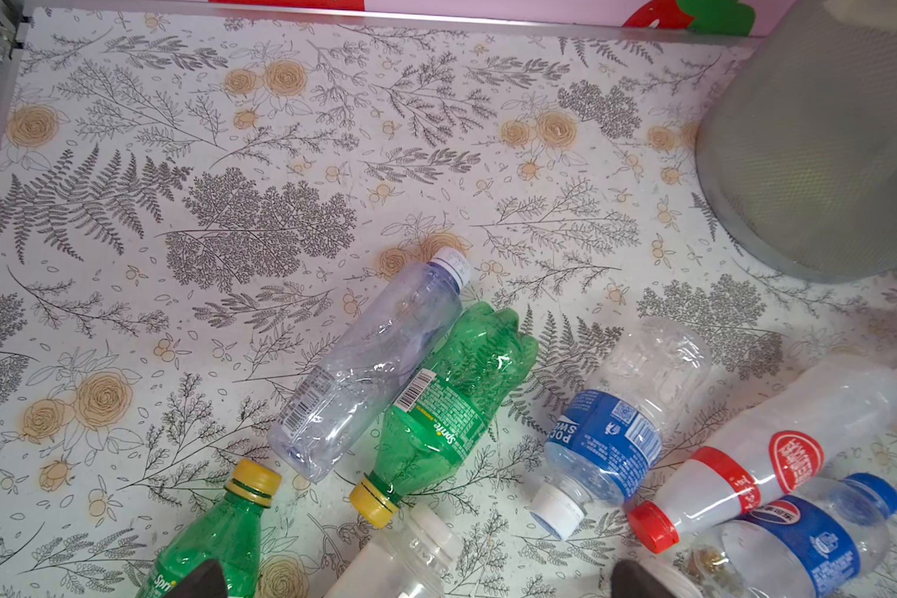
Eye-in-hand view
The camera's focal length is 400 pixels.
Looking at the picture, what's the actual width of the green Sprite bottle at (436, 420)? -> 5.7 centimetres
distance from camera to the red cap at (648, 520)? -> 28.1 centimetres
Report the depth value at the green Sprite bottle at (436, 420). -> 24.9 centimetres
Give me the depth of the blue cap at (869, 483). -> 29.0 centimetres
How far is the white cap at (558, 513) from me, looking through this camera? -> 25.6 centimetres
